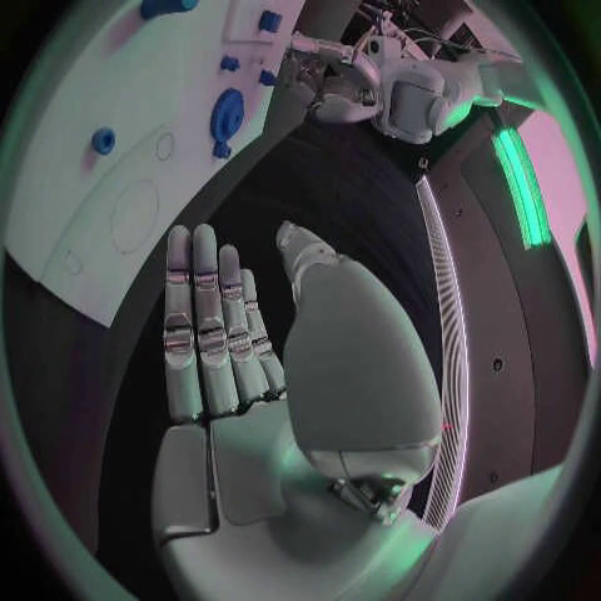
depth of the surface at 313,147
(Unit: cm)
Estimated at 117.5 centimeters.
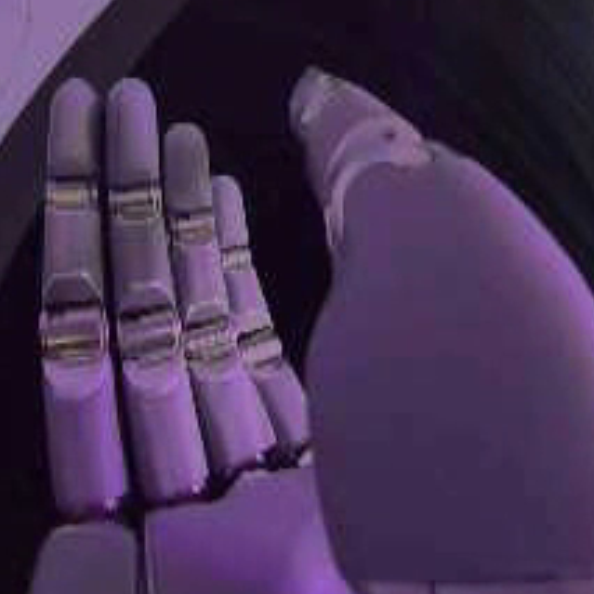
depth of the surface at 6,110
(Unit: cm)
Estimated at 15.8 centimeters.
